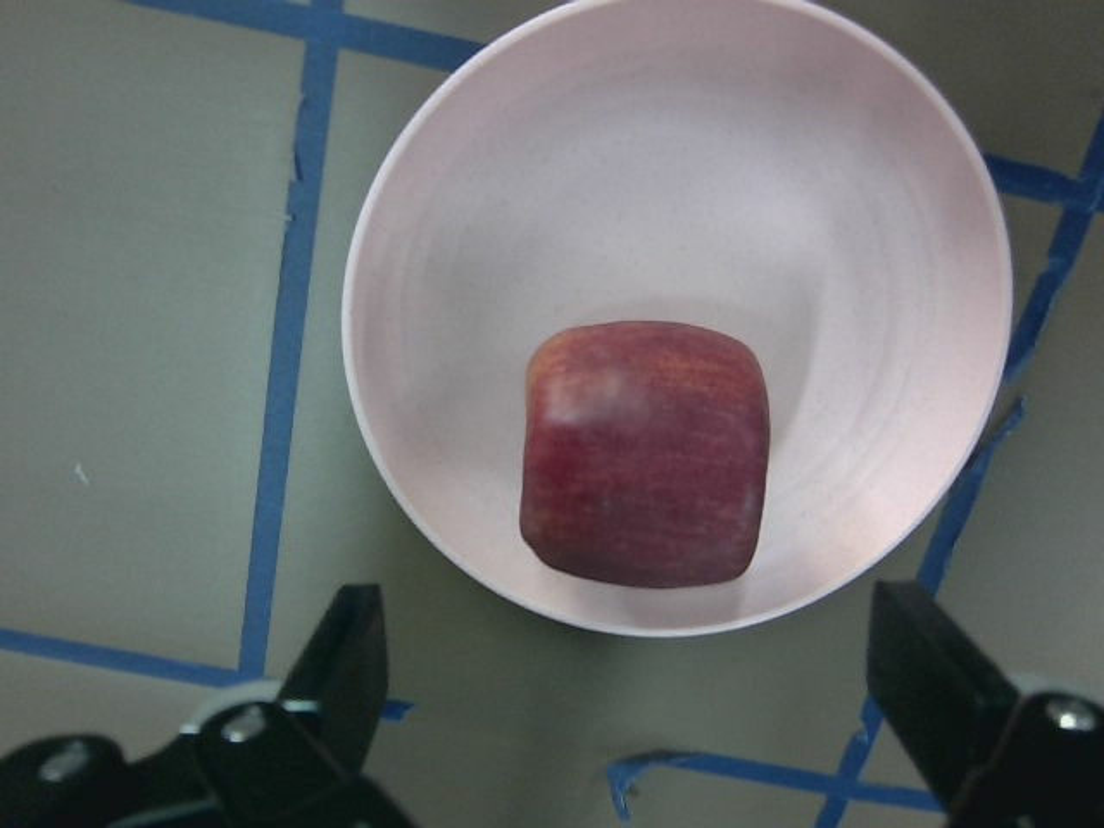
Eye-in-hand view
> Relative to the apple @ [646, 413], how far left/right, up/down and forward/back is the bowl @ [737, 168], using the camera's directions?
Right by 3.2 cm, up by 7.4 cm and forward by 4.7 cm
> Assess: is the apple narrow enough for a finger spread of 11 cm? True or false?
True
